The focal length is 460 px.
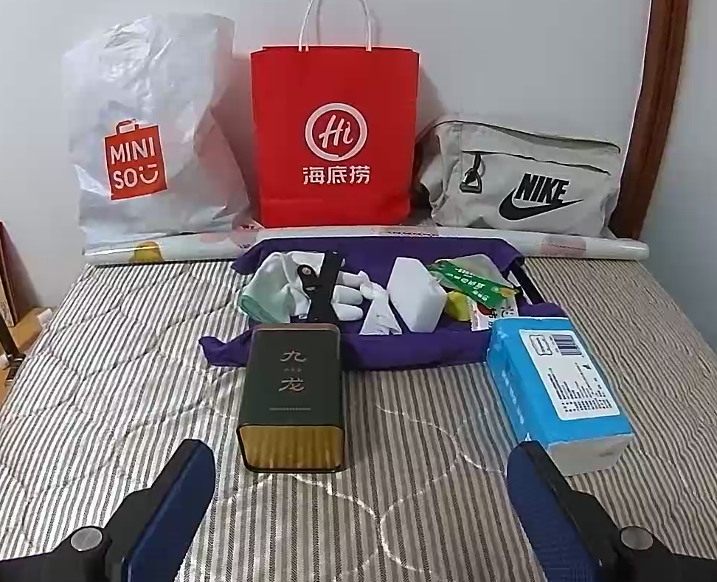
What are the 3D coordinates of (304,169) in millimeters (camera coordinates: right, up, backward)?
(-77, 175, -633)

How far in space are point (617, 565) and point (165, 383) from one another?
436mm

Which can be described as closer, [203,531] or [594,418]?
[203,531]

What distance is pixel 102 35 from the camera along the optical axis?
0.469 meters

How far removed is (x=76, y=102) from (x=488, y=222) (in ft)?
2.056

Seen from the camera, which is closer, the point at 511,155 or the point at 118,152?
the point at 118,152

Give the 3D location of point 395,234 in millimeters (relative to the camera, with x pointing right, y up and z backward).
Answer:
(50, 77, -614)

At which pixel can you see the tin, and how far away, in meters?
[293,397], 0.332 meters

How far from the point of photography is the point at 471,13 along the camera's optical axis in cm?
62.6

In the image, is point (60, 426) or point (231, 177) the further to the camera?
point (231, 177)

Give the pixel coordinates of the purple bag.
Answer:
(414,346)

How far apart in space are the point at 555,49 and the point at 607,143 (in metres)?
0.193

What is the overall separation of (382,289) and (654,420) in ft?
1.127

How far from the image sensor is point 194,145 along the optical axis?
535mm

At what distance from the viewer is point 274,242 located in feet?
1.909

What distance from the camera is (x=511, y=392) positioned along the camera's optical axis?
384mm

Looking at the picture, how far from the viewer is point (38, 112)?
23.75 inches

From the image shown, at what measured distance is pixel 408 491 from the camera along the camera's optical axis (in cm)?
33.5

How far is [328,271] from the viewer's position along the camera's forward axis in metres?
0.519
